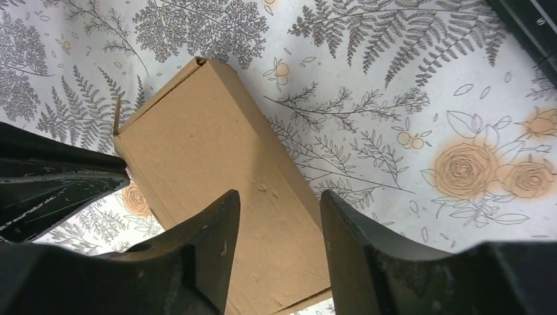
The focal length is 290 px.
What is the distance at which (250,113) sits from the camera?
0.653 feet

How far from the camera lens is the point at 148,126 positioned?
0.198m

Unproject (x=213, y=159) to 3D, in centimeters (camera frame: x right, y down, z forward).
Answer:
(-4.6, -0.1, 19.3)

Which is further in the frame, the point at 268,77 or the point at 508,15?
the point at 268,77

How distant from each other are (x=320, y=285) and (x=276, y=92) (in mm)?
146

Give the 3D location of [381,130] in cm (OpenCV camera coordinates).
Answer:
(7.5, -2.2, 21.3)

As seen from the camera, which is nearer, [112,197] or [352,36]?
[352,36]

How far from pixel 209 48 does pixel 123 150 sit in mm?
104

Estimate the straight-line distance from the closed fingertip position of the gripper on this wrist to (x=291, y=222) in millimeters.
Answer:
48

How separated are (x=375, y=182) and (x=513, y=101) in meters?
0.105

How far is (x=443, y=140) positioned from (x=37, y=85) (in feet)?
1.243

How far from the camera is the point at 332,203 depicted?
118mm

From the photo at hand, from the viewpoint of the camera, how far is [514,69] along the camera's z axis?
0.600ft

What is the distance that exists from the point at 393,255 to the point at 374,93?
6.64 inches

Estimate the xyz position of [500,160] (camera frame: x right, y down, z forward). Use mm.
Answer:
(154, 0, 197)

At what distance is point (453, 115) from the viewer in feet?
0.649

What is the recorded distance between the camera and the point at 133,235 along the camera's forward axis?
0.981ft

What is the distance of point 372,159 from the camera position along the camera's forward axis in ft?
0.719

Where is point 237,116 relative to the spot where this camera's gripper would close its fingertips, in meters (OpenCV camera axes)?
(-0.028, -0.047, 0.036)

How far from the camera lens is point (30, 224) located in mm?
195

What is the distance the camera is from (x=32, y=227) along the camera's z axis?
0.196 meters

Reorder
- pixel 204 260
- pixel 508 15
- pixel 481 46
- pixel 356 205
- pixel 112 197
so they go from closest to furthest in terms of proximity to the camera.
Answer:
pixel 204 260 < pixel 508 15 < pixel 481 46 < pixel 356 205 < pixel 112 197

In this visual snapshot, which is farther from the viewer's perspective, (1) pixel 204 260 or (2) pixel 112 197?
(2) pixel 112 197

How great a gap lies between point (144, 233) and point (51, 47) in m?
0.203

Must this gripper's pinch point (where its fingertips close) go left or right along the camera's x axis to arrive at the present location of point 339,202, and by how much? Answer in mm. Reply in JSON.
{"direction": "right", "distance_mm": 25}

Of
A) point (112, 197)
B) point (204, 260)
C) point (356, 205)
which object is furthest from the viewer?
point (112, 197)

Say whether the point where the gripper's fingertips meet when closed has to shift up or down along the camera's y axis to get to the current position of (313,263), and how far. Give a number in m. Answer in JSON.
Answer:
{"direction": "down", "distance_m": 0.052}
